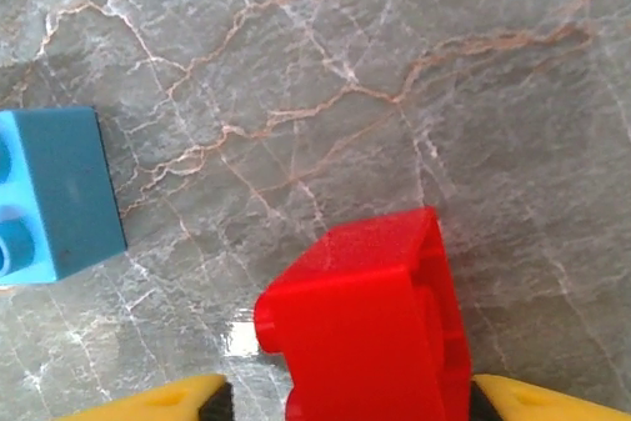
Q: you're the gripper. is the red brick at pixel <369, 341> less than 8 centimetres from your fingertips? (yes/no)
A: yes
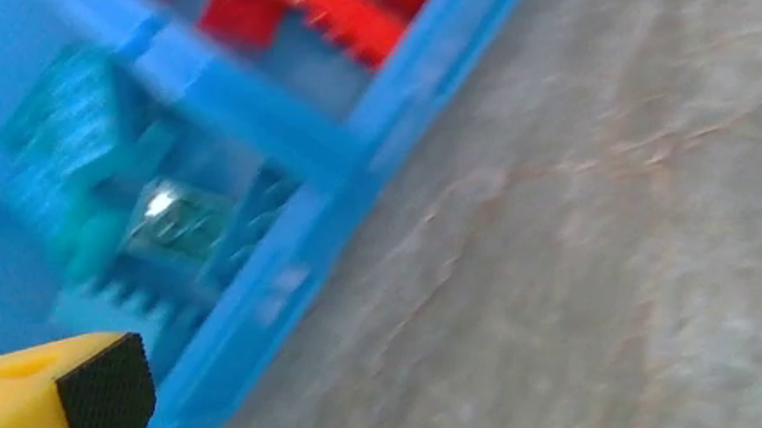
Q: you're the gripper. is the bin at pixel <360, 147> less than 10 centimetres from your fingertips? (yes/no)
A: no
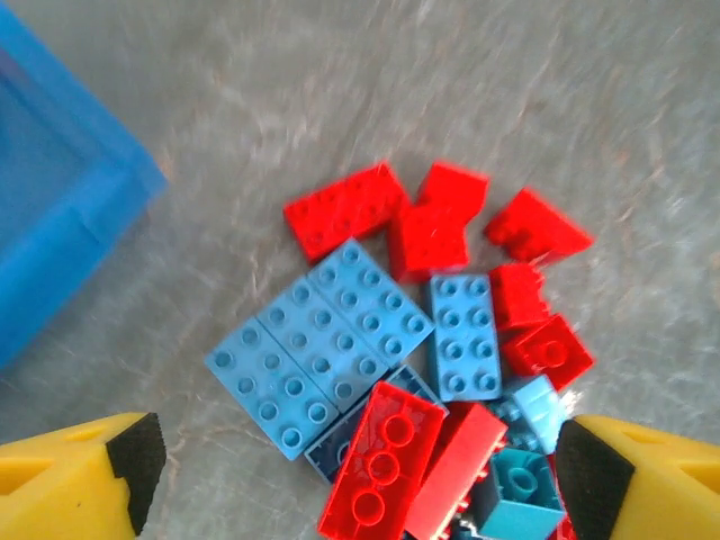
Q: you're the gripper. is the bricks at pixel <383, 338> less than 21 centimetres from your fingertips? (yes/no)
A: yes
